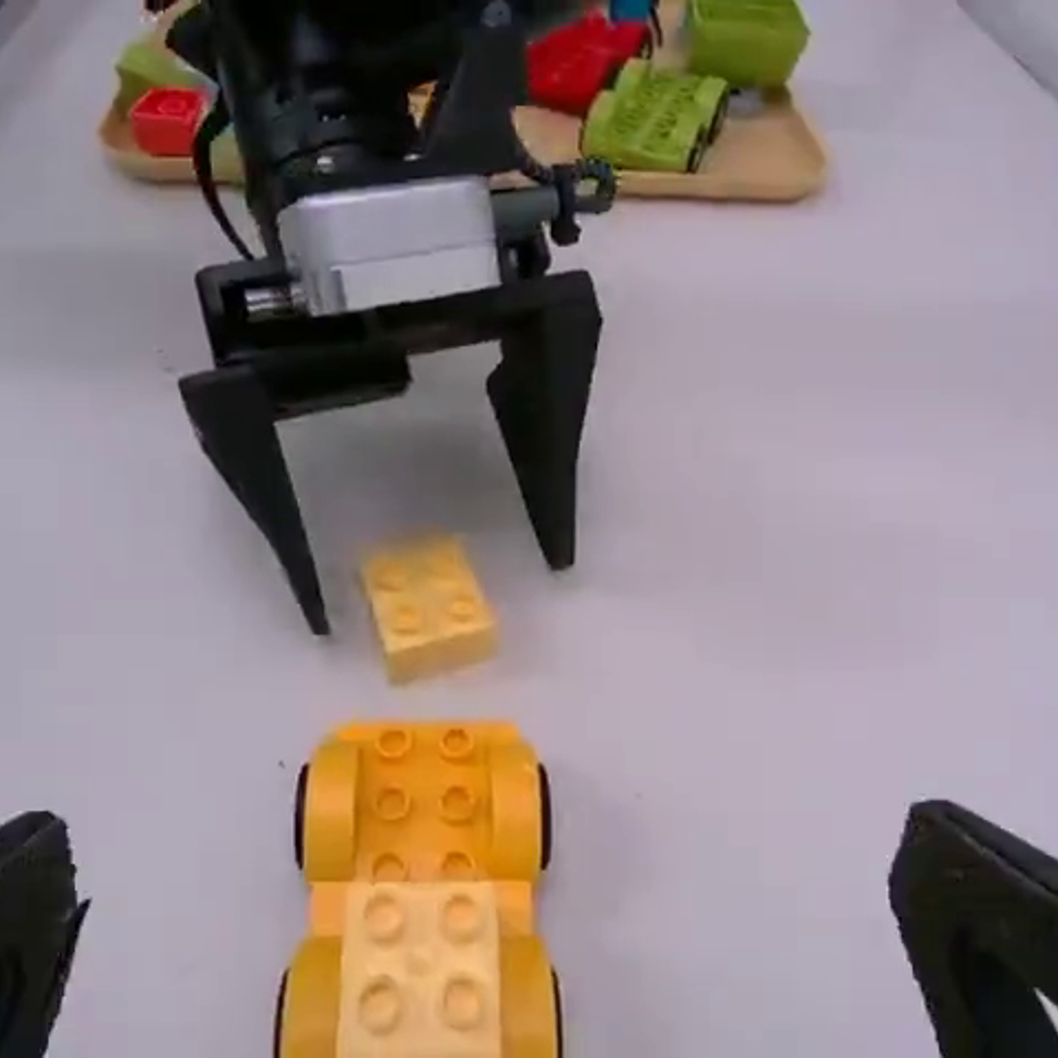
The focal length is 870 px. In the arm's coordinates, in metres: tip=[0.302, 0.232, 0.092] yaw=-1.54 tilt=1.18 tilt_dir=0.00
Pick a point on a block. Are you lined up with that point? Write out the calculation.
Block: pixel (433, 618)
Spot straight below the gripper: (458, 1039)
Error right in the picture ≈ -0.009 m
Error up in the picture ≈ 0.113 m
Picture right, in the arm's axes = (cos(yaw), sin(yaw)) = (cos(-1.54), sin(-1.54)) = (0.031, -1.000)
Picture up, in the arm's axes = (-sin(yaw), cos(yaw)) = (1.000, 0.031)
Move = error right * picture right + error up * picture up = -0.009 * (0.031, -1.000) + 0.113 * (1.000, 0.031) = (0.113, 0.013) m
Goal = tip + move = (0.302, 0.232) + (0.113, 0.013) = (0.415, 0.245) m
Distance to move = sqrt(0.113^2 + 0.013^2) = 0.114 m
Lined up (within 0.02 m)? 0.114 >= 0.02, so no
